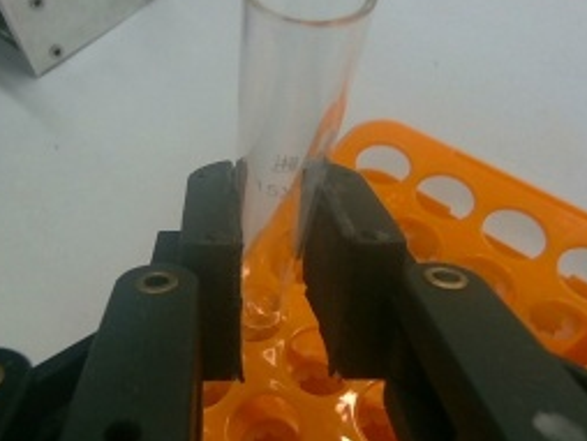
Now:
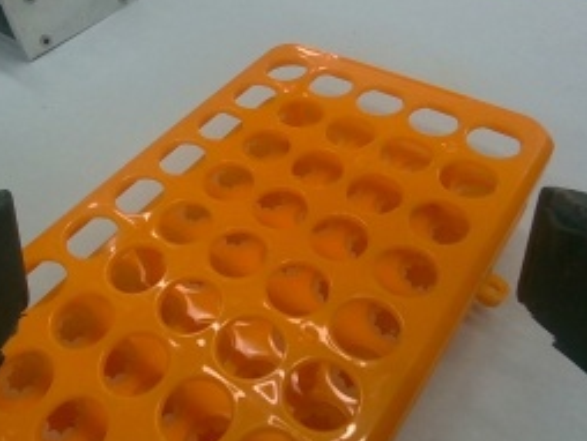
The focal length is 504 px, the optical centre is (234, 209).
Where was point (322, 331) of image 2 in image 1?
out of view
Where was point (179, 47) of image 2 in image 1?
[219, 69]
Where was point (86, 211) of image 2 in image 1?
hidden
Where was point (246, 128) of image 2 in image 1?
hidden
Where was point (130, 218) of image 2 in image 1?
hidden
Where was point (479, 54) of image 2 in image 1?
out of view
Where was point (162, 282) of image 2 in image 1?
out of view
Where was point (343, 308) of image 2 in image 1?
out of view
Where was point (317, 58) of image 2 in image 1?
[422, 149]
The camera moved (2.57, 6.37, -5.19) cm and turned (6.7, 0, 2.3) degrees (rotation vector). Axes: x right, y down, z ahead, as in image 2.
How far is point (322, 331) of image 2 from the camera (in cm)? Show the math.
Same point in image 1: out of view, so can't triangulate
Depth ≈ 13.6 cm
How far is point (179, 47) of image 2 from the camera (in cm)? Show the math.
Same point in image 1: (219, 69)
Lens distortion: small
With the camera's turn undone = (219, 69) rotated by (-6.7, 0, -2.3) degrees = (215, 131)
Shift in y = 131 - 47 = 84 px
Pixels from centre = 131 - 209 = -78 px
Depth = (focal length * move down - pixels from centre * move ahead) / shift = (504 * 6.37 - (-78) * (-5.19)) / 84 = (3210.48 - 404.82) / 84 = 2805.66 / 84 = 33.4 cm
